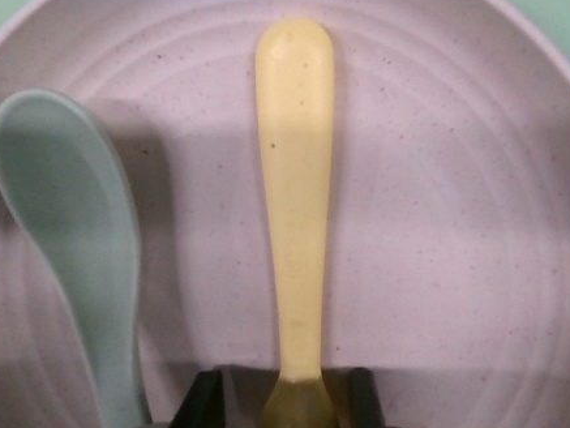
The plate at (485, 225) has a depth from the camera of 142 millimeters.
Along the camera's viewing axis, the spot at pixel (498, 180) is 140 millimeters out.
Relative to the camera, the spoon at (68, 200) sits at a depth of 145 millimeters.
